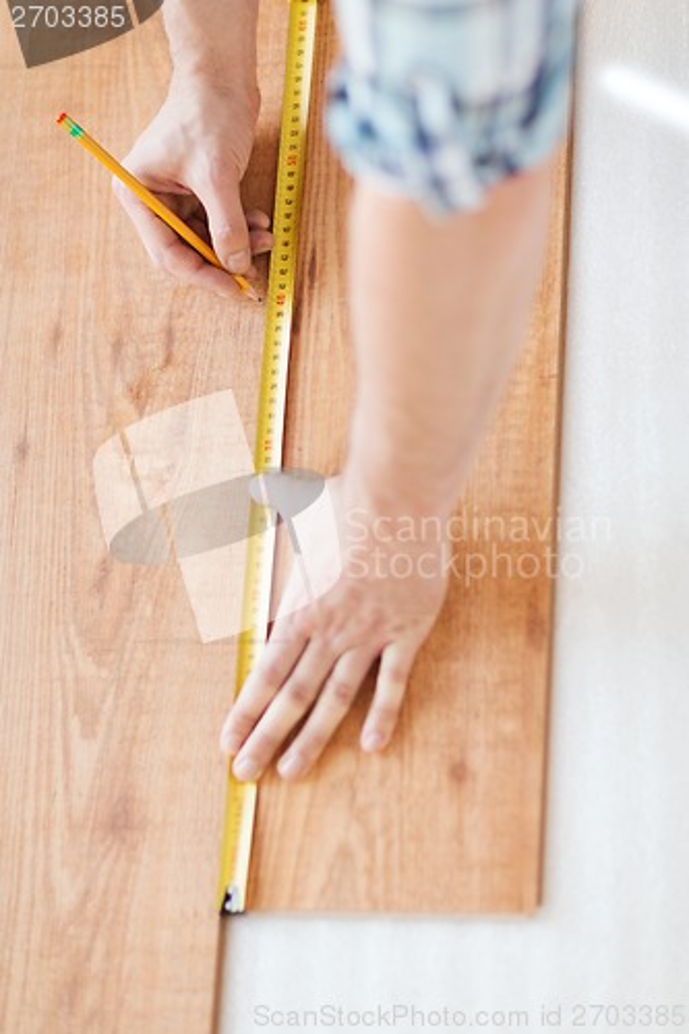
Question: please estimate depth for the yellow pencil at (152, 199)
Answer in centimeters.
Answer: Its depth is about 130.4 centimeters.

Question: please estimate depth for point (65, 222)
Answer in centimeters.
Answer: Its depth is about 139.7 centimeters.

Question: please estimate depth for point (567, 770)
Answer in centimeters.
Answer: Its depth is about 121.5 centimeters.

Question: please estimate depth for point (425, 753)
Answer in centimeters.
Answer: Its depth is about 121.4 centimeters.

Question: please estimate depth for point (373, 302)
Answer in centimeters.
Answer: Its depth is about 96.8 centimeters.

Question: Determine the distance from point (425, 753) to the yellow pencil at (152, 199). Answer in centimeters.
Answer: Estimated: 39.6 centimeters.

